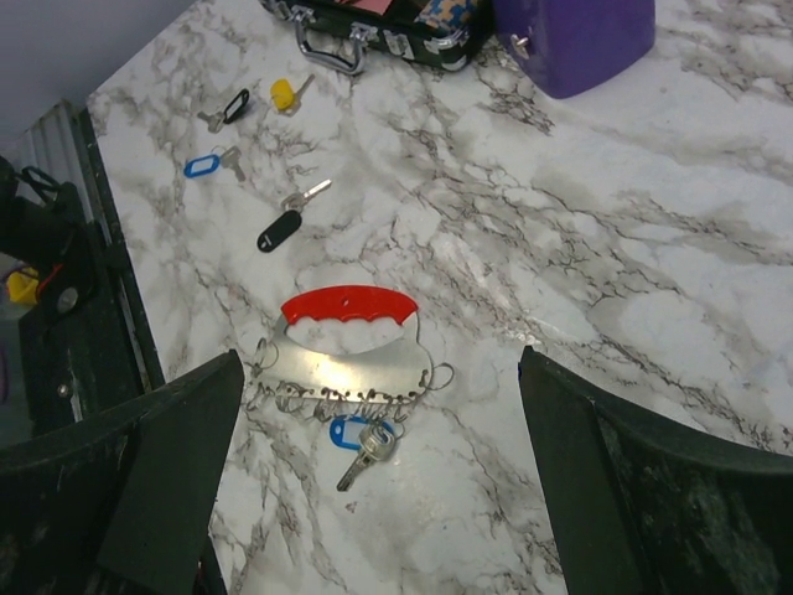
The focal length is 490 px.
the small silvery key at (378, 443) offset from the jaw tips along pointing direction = 5.4 centimetres
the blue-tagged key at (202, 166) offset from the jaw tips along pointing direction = 35.9 centimetres
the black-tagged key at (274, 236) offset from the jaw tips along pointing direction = 24.1 centimetres
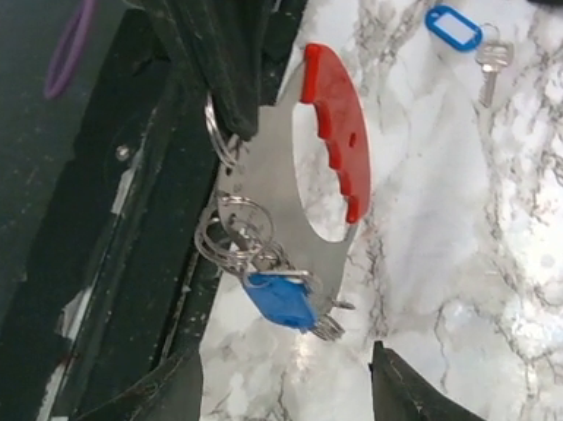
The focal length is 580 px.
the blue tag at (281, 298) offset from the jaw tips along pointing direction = 5.3 centimetres
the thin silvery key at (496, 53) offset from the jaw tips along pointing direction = 30.0 centimetres
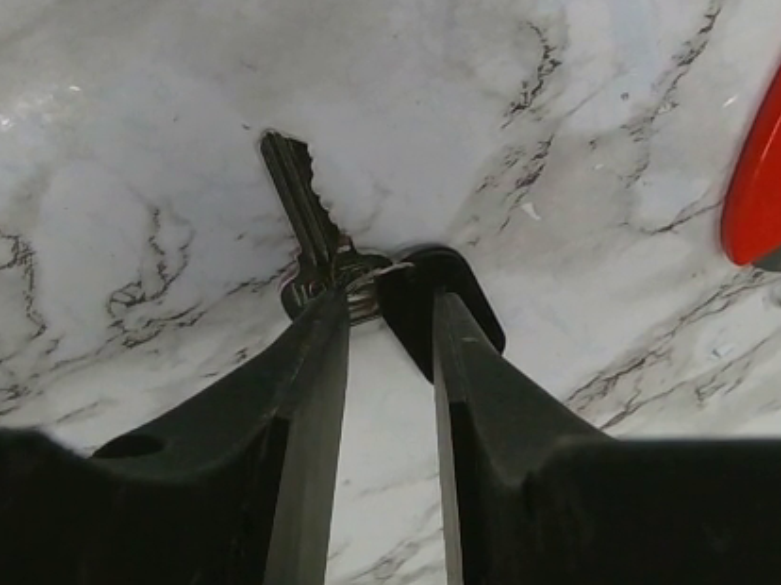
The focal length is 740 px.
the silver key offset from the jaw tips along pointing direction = 0.8 centimetres
